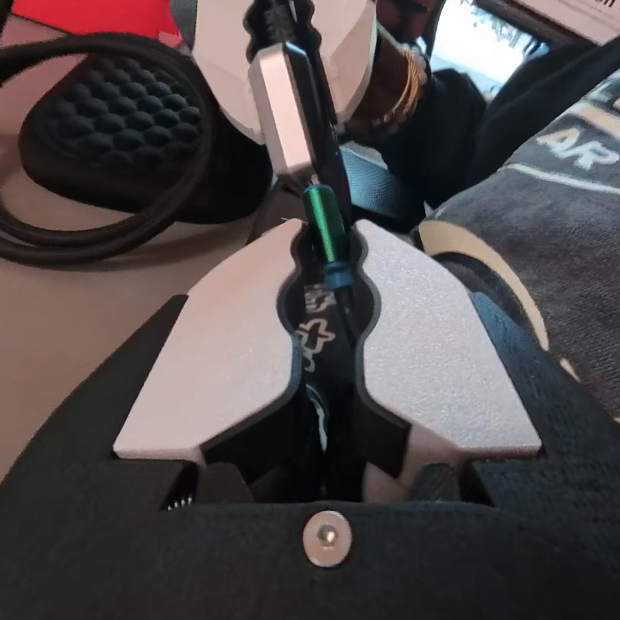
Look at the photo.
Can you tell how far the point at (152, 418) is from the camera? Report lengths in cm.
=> Roughly 7.2 cm
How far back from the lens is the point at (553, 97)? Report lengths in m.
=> Roughly 0.244 m
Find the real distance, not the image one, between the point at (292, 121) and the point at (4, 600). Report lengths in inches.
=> Roughly 4.4 in
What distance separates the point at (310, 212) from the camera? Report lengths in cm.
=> Roughly 12.3 cm
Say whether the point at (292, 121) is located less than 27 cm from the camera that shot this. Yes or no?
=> Yes
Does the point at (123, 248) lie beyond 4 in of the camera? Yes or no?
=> Yes
